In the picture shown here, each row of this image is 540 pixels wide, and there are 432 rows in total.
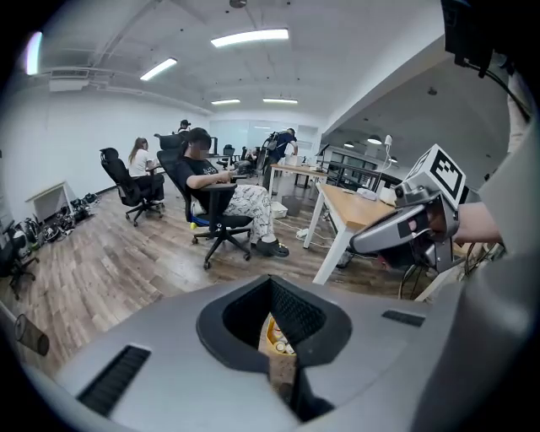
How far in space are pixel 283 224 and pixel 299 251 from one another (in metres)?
0.55

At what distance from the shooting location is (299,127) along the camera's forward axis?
4.72 meters

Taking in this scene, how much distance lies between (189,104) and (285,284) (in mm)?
6014

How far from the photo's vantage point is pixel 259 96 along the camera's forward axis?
412.0 centimetres

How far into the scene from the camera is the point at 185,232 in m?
1.37

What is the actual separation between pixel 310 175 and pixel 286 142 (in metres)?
0.82

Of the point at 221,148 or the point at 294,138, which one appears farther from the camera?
the point at 221,148

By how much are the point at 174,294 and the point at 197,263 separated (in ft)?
1.13

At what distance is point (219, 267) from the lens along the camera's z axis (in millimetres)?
1023

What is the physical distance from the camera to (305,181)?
4.48 meters

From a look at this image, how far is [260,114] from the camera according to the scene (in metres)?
4.59

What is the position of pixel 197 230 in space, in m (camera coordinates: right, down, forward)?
(-0.866, 0.229, 1.444)

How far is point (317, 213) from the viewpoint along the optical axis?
1.23 meters

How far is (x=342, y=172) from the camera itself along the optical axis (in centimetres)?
222.7

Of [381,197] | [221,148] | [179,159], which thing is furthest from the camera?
[221,148]

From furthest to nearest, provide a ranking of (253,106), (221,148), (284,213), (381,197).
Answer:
(221,148)
(253,106)
(284,213)
(381,197)

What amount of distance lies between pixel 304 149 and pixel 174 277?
5.85 meters

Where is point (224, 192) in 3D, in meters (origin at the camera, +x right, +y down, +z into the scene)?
(-0.335, -0.151, 0.949)

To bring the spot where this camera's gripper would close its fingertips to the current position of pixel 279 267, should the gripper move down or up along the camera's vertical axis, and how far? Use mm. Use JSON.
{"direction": "down", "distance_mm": 457}

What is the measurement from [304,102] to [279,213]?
4.98 m

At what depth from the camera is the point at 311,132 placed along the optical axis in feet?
15.49

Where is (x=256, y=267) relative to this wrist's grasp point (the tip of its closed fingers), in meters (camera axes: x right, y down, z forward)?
(-0.109, 0.447, 0.974)

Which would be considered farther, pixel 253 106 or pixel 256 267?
pixel 253 106

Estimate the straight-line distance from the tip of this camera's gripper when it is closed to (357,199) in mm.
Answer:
951

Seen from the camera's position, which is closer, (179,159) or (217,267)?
(179,159)

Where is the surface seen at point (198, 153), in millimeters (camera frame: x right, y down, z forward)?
(-539, -454, 868)

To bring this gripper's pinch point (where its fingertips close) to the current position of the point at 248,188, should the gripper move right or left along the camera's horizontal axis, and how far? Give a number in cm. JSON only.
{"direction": "left", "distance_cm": 16.6}
